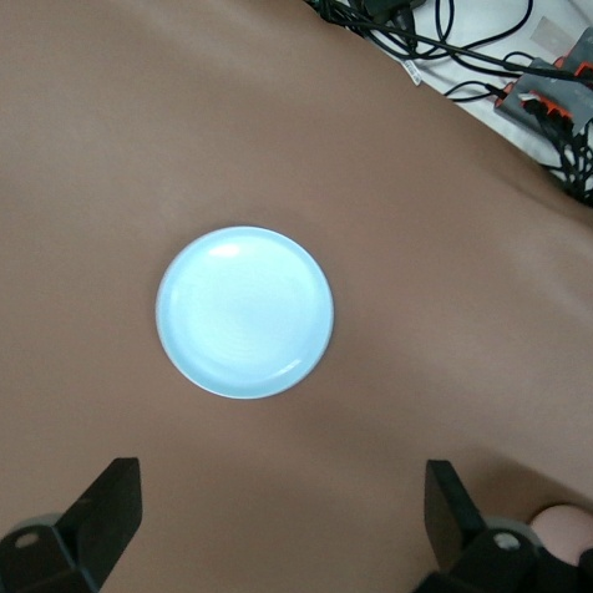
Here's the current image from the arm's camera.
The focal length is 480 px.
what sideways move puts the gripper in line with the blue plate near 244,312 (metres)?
left by 0.065
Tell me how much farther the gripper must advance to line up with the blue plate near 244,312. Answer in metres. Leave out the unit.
0.369
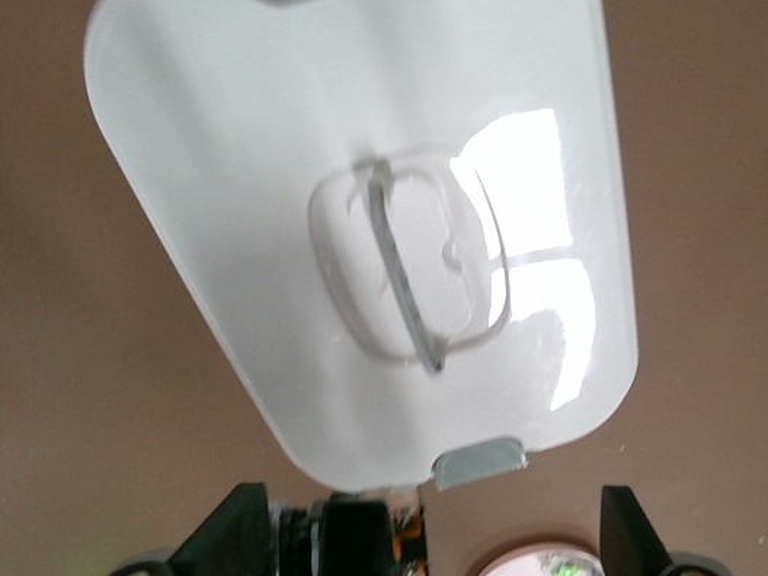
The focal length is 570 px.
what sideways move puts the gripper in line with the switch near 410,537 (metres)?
left by 0.017
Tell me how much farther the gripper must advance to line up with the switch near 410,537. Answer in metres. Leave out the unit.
0.089
